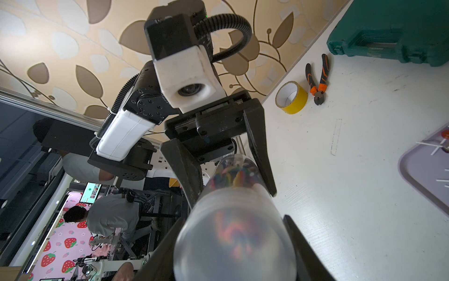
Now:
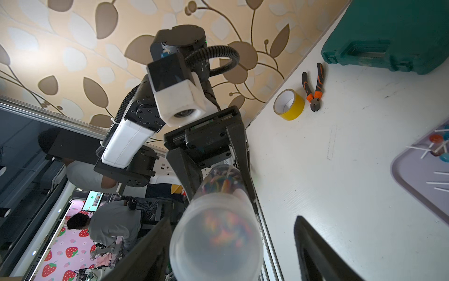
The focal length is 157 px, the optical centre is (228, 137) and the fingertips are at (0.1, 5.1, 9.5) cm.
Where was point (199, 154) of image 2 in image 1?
[200, 146]
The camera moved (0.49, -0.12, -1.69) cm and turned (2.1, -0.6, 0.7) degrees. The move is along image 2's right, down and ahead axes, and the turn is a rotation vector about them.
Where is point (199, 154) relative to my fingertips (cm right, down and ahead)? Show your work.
Match in image 1: (200, 146)
Lens distortion: small
Without the rotation = (200, 146) rotated by (-2.1, 0.6, -0.7) degrees = (202, 152)
Shift in x = 202 - 199 = 3 px, too small to triangulate
Depth ≈ 20.1 cm
Right of the camera ≈ -3.7 cm
Down from the camera ≈ 2.0 cm
Offset = (right, down, depth) - fingertips = (-3.7, 2.0, 20.1) - (0.1, 5.1, 9.5) = (-3.8, -3.1, 10.6) cm
If I closed now, would that point be between the fingertips? no
